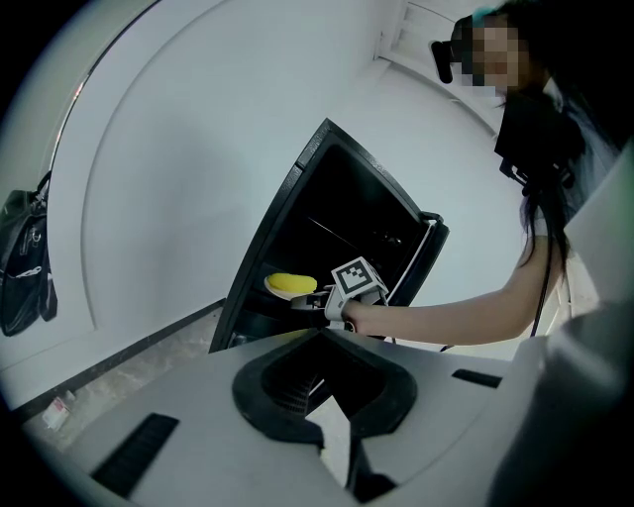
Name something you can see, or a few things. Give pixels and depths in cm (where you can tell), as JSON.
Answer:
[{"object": "corn", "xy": [289, 284], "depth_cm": 38.9}, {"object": "open fridge", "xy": [298, 209]}]

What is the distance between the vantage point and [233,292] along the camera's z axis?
26.0 centimetres

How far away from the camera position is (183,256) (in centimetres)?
50.6

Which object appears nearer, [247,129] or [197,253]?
[247,129]

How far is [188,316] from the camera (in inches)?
27.24

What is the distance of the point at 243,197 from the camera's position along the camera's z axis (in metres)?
0.641

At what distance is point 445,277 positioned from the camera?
925 mm

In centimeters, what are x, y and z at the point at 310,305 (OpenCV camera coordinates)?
(-1.4, 10.0, 28.3)

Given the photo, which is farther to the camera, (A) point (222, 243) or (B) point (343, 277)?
(A) point (222, 243)

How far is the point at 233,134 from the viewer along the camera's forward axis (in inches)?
16.34

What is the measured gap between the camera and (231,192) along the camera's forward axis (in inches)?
22.87

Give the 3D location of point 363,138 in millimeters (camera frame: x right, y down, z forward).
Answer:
(274, -705, 754)

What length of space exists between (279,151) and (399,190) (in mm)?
580

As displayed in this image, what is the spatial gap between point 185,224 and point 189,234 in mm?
52

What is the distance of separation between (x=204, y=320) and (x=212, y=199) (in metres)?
0.824

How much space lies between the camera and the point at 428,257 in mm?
340

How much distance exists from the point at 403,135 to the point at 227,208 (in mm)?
1185
